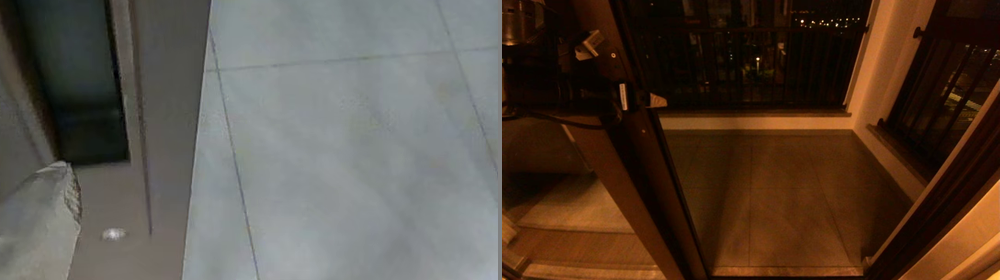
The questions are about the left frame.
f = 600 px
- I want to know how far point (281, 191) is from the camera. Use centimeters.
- Looks like 131.2 cm.
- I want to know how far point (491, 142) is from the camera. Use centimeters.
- Looks like 145.7 cm.
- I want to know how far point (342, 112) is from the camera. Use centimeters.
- Looks like 142.6 cm.
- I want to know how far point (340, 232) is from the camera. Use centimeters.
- Looks like 129.1 cm.
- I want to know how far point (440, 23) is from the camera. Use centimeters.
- Looks like 159.8 cm.
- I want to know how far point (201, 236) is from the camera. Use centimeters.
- Looks like 123.7 cm.
